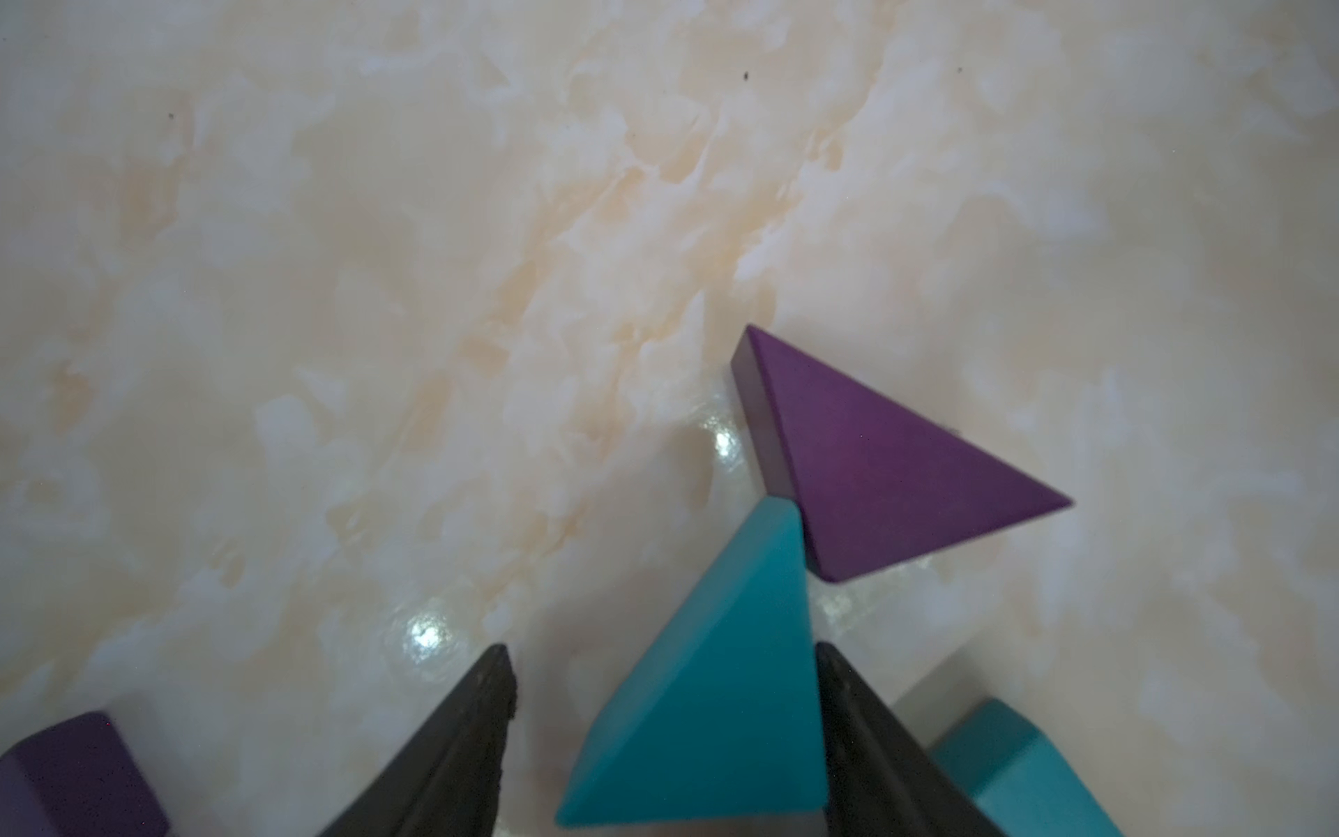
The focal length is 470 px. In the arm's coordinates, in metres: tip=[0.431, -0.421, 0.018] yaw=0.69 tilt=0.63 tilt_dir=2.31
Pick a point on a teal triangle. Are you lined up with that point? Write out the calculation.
Teal triangle: at (704, 742)
Where the gripper would land if lowered straight down: (663, 673)
Offset right in the image ≈ 0.008 m
Offset up in the image ≈ 0.000 m
Image right, in the arm's axes = (cos(yaw), sin(yaw)) = (cos(0.69), sin(0.69)) = (0.771, 0.637)
Image up, in the arm's axes = (-sin(yaw), cos(yaw)) = (-0.637, 0.771)
Move = offset right × image right + offset up × image up = 0.008 × (0.771, 0.637) + 0.000 × (-0.637, 0.771) = (0.006, 0.005) m
New position = tip + move = (0.431, -0.421) + (0.006, 0.005) = (0.437, -0.416) m
Length of the move = √(0.006² + 0.005²) = 0.008 m
Lined up (within 0.02 m)? 0.008 < 0.02, so yes
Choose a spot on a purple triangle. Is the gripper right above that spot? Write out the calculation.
Purple triangle: at (895, 492)
Where the gripper would land if lowered straight down: (663, 673)
Offset right in the image ≈ 0.037 m
Offset up in the image ≈ 0.034 m
Image right, in the arm's axes = (cos(yaw), sin(yaw)) = (cos(0.69), sin(0.69)) = (0.771, 0.637)
Image up, in the arm's axes = (-sin(yaw), cos(yaw)) = (-0.637, 0.771)
Move = offset right × image right + offset up × image up = 0.037 × (0.771, 0.637) + 0.034 × (-0.637, 0.771) = (0.007, 0.050) m
New position = tip + move = (0.431, -0.421) + (0.007, 0.050) = (0.438, -0.371) m
Length of the move = √(0.007² + 0.050²) = 0.050 m
Lined up (within 0.02 m)? 0.050 ≥ 0.02, so no
